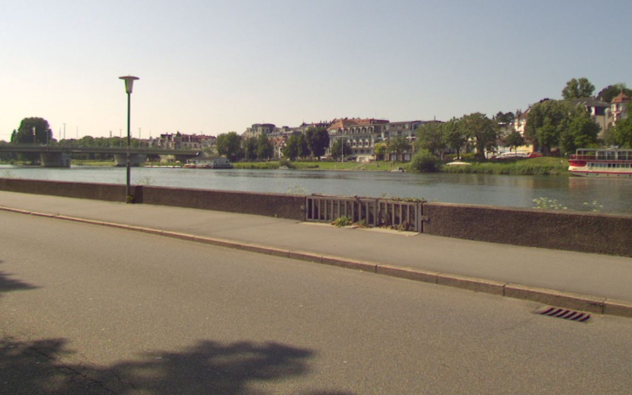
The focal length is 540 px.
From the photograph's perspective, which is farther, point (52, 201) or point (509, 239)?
point (52, 201)

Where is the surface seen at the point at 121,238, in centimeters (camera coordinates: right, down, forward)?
(-382, 78, 1067)

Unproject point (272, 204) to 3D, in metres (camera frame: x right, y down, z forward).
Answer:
(-1.05, 0.15, 13.13)

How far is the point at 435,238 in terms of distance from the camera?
10.0 meters

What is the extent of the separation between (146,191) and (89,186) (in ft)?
12.0

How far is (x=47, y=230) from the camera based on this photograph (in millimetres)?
11849

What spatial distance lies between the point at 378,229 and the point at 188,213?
5.75 meters

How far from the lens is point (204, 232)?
10.9m

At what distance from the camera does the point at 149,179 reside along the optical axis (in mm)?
18710

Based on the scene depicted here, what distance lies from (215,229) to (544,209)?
624 centimetres

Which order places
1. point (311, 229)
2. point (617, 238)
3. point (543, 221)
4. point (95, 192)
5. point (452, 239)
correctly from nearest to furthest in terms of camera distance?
point (617, 238) < point (543, 221) < point (452, 239) < point (311, 229) < point (95, 192)

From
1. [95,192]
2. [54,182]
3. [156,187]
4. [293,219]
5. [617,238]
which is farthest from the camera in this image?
[54,182]

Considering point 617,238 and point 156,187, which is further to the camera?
point 156,187

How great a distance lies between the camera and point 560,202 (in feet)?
33.3

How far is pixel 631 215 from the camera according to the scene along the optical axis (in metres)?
8.22

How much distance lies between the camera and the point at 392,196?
11.0 m

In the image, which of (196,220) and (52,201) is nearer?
(196,220)

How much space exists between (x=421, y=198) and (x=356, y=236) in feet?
4.77

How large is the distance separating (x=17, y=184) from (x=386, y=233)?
19021 millimetres

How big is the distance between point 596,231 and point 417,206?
125 inches

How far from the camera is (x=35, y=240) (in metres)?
10.3

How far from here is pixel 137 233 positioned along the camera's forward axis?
37.1 feet

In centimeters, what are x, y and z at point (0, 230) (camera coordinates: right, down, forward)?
(-688, 68, 1178)
